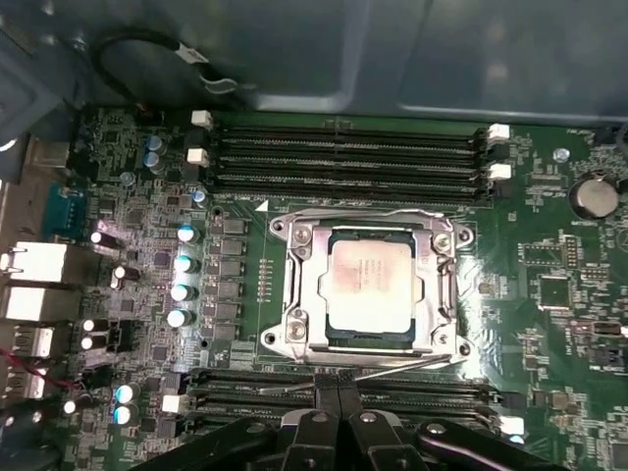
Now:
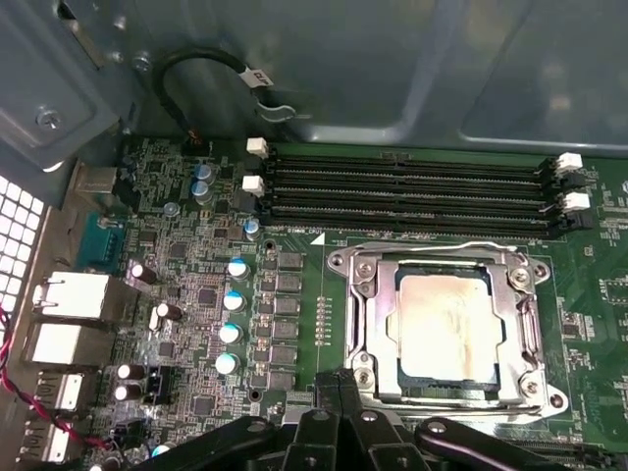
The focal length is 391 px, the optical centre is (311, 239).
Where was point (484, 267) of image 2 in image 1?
[411, 232]
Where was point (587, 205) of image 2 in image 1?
[508, 176]
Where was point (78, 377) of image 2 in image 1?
[49, 330]
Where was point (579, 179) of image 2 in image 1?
[504, 150]
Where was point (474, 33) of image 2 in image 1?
[388, 16]
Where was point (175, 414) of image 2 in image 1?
[136, 359]
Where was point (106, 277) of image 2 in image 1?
[64, 246]
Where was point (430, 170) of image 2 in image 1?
[369, 139]
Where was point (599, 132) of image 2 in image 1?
[530, 103]
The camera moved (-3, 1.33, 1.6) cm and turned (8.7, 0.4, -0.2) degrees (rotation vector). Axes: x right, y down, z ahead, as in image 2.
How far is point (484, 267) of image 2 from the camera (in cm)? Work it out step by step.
Same point in image 1: (411, 232)
Lens distortion: small
With the camera's turn undone = (411, 232) rotated by (-8.7, -0.4, 0.2) degrees = (409, 292)
Parallax in x = 409 - 484 = -75 px
Pixels from centre = 409 - 311 = 98 px
Depth = (focal length · move right - pixels from centre · move ahead) / parallax = (391 · (-3) - 98 · 1.6) / (-75) = (-1173 - 156.8) / (-75) = -1329.8 / (-75) = 17.7 cm
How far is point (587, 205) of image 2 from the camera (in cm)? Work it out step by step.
Same point in image 1: (508, 176)
Lens distortion: small
With the camera's turn undone = (508, 176) rotated by (-8.7, -0.4, 0.2) degrees = (502, 237)
Parallax in x = 502 - 587 = -85 px
Pixels from centre = 502 - 311 = 191 px
Depth = (focal length · move right - pixels from centre · move ahead) / parallax = (391 · (-3) - 191 · 1.6) / (-85) = (-1173 - 305.6) / (-85) = -1478.6 / (-85) = 17.4 cm
